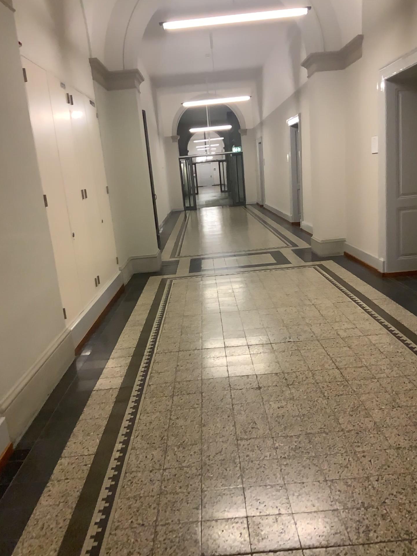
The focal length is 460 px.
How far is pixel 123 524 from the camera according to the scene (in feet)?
6.81

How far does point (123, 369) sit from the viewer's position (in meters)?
3.70

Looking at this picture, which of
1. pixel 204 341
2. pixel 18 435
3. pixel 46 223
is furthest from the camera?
pixel 204 341

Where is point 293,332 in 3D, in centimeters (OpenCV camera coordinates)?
(77, 49, 419)

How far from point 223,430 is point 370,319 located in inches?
86.6

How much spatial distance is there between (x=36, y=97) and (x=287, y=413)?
3222 mm

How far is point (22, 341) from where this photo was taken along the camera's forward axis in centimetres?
309

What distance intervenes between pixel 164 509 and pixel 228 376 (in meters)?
1.37

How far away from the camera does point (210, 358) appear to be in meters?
3.77

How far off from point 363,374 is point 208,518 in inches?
65.1

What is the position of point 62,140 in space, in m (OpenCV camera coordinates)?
(-1.44, -1.36, 4.55)

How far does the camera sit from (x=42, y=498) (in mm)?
2284

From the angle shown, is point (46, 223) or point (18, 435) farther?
point (46, 223)

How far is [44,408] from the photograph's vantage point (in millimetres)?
3205

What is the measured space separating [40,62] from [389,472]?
4.09 m

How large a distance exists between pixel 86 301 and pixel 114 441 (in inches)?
96.5

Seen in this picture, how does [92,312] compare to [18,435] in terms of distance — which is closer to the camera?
[18,435]

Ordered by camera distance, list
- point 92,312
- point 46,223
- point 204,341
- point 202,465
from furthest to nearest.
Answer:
point 92,312
point 204,341
point 46,223
point 202,465

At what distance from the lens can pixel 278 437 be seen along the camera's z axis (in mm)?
2609

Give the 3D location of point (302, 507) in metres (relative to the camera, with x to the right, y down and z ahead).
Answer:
(0.42, 1.02, 2.08)

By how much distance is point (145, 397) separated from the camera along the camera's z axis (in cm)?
320

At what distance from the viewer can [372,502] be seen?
207cm

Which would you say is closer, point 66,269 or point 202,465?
point 202,465
